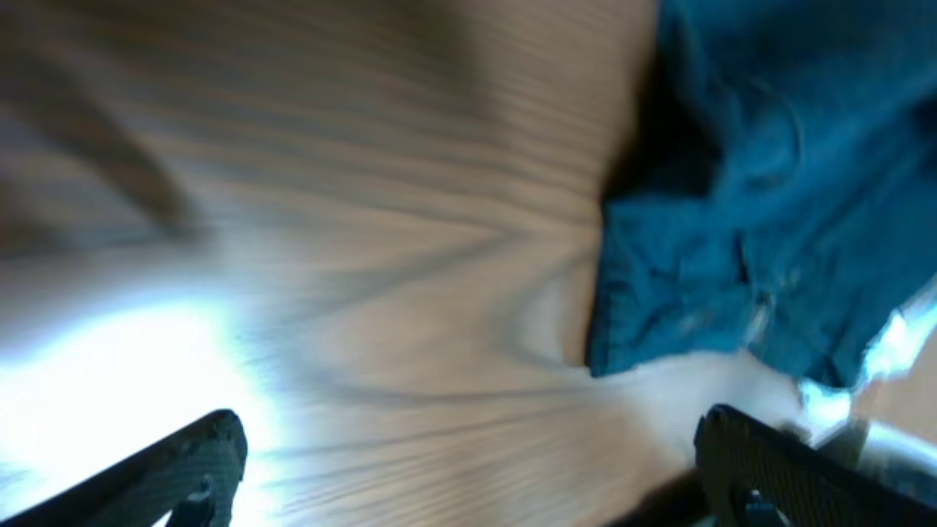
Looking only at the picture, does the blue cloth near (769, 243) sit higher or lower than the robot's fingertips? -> higher
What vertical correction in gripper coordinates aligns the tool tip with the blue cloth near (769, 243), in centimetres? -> 5.3 cm down
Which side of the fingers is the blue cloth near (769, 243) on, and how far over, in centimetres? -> 19.6 cm to the right
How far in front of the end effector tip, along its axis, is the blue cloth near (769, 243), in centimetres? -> about 21.5 cm
